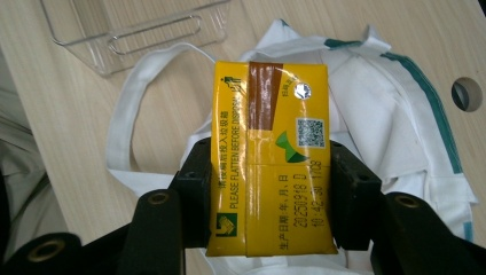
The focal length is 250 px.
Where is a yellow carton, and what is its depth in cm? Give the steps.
Pixel: (271, 148)
Endpoints: (271, 254), (276, 64)
Size in the image = √((276 − 271)² + (254 − 64)²) = 190 px
Physical size ≈ 6.3 cm
Distance = focal length × physical size / size in the image = 250 × 6.3 / 190 = 8.3 cm
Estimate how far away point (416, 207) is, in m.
0.062
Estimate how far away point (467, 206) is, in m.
0.234
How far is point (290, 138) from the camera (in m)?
0.083
